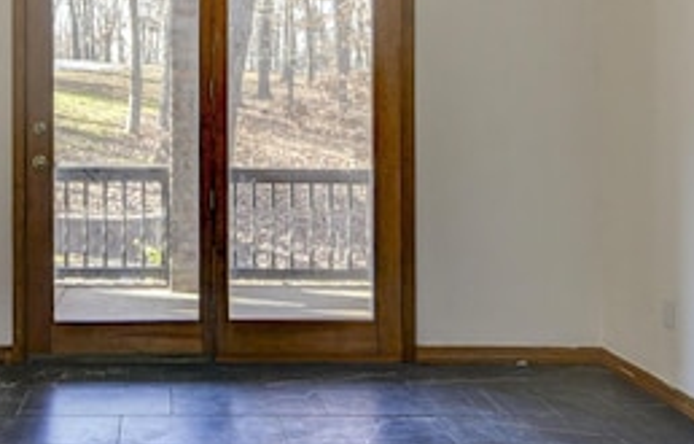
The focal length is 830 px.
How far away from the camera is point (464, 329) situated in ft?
14.0

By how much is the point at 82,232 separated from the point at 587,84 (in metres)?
2.52

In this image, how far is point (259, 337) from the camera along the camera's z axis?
4090mm

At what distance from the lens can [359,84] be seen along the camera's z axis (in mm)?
4058

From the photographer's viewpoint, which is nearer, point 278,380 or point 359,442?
point 359,442

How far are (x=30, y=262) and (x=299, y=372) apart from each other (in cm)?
136

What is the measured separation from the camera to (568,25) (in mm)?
4186

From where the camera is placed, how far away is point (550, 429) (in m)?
3.52

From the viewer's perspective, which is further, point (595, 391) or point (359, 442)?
point (595, 391)

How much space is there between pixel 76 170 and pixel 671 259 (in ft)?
8.52

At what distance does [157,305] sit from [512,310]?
1.70 meters

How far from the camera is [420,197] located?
4.14 m

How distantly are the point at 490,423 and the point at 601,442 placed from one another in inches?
14.8

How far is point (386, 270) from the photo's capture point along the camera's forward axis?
417 cm

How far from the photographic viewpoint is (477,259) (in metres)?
4.24

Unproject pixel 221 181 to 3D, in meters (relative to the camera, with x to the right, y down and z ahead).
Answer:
(-0.61, -0.19, 3.96)

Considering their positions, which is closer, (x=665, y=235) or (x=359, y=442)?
(x=359, y=442)

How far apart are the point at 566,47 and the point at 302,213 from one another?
1.49 meters

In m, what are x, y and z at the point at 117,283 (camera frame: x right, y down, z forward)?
(-1.11, 0.30, 3.93)

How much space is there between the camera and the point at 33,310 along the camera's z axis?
12.6 feet

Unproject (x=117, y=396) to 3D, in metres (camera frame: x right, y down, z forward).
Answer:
(-0.97, 0.73, 3.49)
